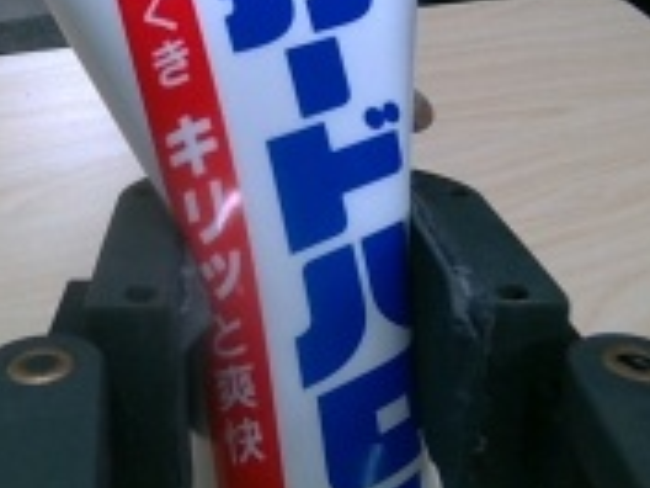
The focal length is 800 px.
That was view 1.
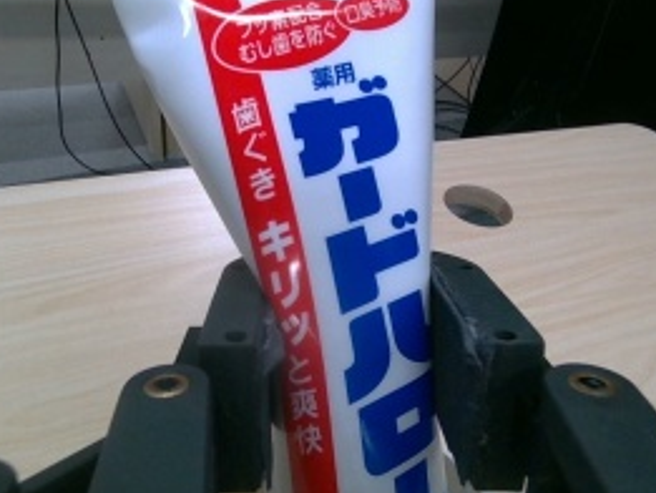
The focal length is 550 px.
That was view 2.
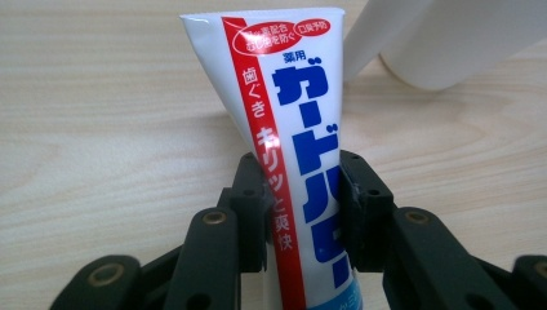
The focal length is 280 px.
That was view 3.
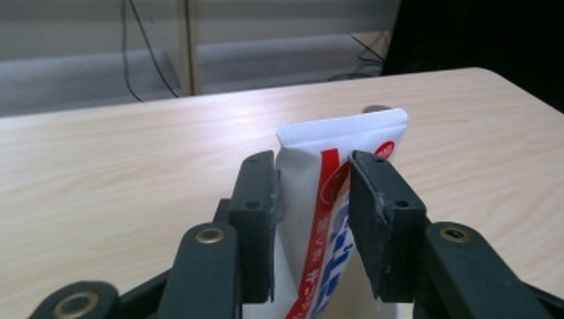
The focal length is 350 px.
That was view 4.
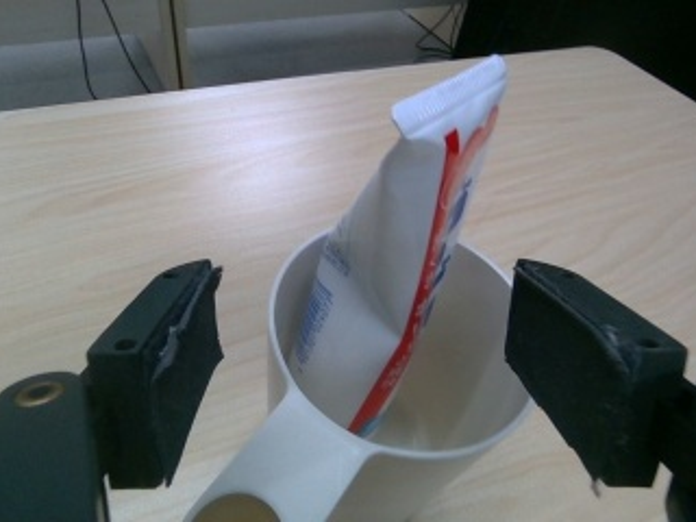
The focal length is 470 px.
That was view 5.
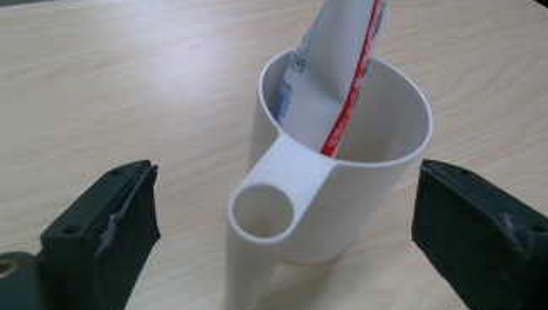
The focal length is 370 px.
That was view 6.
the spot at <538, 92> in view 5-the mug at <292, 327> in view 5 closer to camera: The mug at <292, 327> in view 5
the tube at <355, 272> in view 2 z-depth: 86 mm
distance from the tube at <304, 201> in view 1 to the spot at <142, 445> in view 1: 30 mm
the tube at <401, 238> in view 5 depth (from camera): 115 mm
